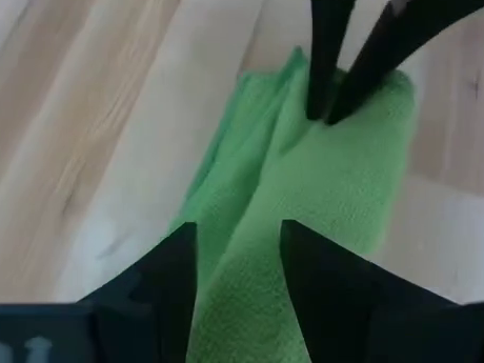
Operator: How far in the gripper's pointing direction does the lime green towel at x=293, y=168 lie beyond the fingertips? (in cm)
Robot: 4.9cm
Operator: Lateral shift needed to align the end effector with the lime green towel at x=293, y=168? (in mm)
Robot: 29mm right
